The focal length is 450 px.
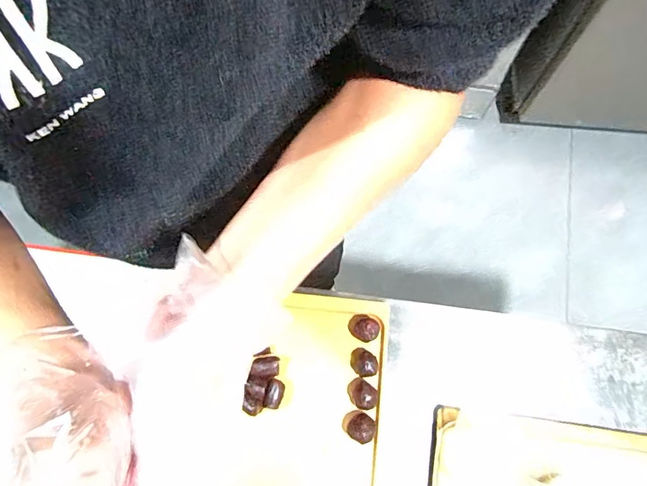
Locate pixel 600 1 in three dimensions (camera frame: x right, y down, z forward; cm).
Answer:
(56.7, -49.4, 91.5)

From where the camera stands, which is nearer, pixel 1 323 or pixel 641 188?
pixel 1 323

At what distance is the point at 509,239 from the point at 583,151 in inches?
16.78

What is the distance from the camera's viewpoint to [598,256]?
1409 millimetres

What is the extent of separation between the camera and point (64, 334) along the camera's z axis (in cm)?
26.0

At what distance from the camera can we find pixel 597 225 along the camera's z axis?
1.45 m

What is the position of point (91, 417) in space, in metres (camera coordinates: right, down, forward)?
(-0.109, 0.081, 0.210)

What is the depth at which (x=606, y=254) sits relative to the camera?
1.41 metres

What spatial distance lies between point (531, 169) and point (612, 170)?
10.67 inches

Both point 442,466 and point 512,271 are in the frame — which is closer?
point 442,466

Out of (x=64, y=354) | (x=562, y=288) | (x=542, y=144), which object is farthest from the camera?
(x=542, y=144)

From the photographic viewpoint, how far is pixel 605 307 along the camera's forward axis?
1.33 m

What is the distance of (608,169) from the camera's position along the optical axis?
151.2 cm

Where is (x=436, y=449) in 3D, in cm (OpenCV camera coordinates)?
(13.5, 24.7, 53.6)

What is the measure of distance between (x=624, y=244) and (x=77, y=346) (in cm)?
162.3

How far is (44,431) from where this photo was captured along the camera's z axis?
0.654 ft

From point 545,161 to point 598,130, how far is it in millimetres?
208

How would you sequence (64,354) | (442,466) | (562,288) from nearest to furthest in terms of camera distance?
(64,354) < (442,466) < (562,288)

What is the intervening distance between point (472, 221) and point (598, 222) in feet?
1.36

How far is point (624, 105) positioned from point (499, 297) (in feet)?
2.58

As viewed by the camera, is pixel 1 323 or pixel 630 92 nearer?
pixel 1 323

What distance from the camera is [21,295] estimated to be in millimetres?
270

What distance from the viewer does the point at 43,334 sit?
0.25 metres
